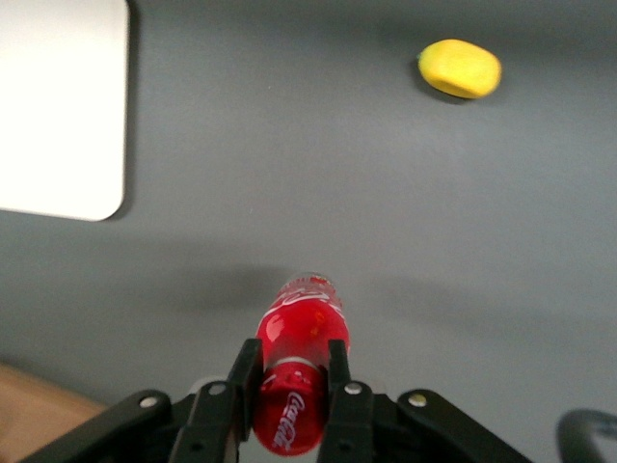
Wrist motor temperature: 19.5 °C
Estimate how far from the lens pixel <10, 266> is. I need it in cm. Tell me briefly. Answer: It's about 46.4 centimeters away.
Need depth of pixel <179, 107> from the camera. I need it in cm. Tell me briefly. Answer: That's 42.5 centimeters.
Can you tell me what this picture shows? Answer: A black robot gripper is around a red Coca-Cola bottle over a grey surface, with a yellow object and a white, round-cornered item farther away.
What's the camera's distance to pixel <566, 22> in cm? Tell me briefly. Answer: It's roughly 40.3 centimeters from the lens.
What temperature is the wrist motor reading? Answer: 19.5 °C
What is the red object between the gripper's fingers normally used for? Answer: Holding a drink
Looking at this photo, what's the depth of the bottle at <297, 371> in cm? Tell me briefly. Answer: 13.4 centimeters.
